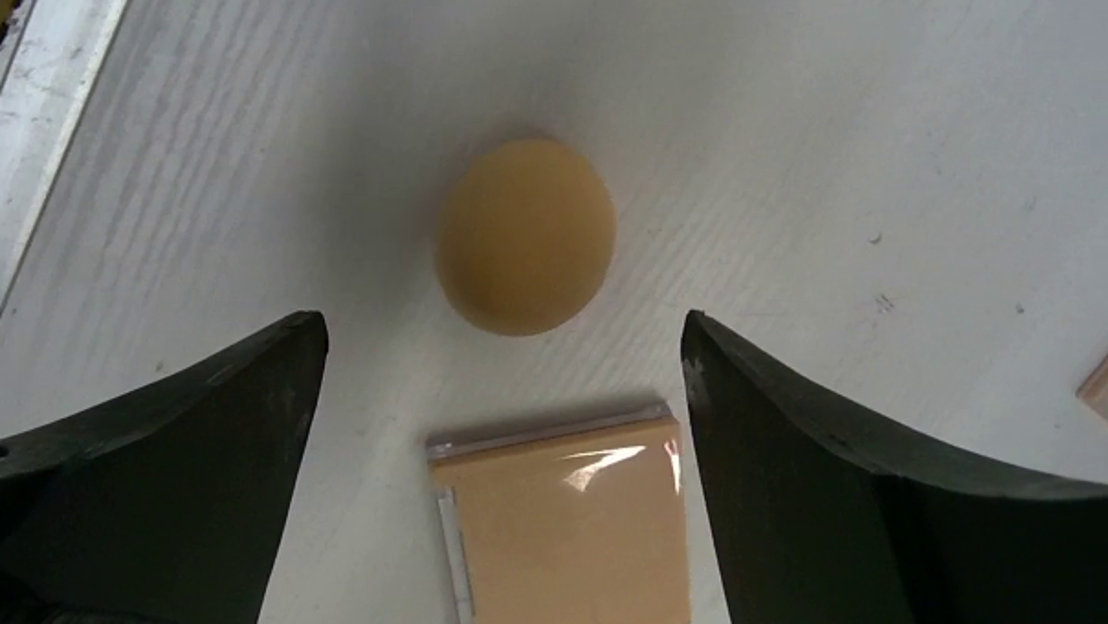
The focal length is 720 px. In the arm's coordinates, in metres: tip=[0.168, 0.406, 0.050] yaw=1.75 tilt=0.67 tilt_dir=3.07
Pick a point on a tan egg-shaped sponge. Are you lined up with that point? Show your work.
Tan egg-shaped sponge: pixel (527, 219)
Where the gripper would land if it went straight down: (493, 317)
Error right in the picture ≈ 0.006 m
Error up in the picture ≈ 0.023 m
Picture right, in the arm's axes = (cos(yaw), sin(yaw)) = (cos(1.75), sin(1.75)) = (-0.178, 0.984)
Picture up, in the arm's axes = (-sin(yaw), cos(yaw)) = (-0.984, -0.178)
Move = error right × picture right + error up × picture up = 0.006 × (-0.178, 0.984) + 0.023 × (-0.984, -0.178) = (-0.024, 0.002) m
New position = tip + move = (0.168, 0.406) + (-0.024, 0.002) = (0.144, 0.408) m
Distance to move = √((-0.024)² + 0.002²) = 0.024 m
Lined up (within 0.02 m)? 0.024 ≥ 0.02, so no
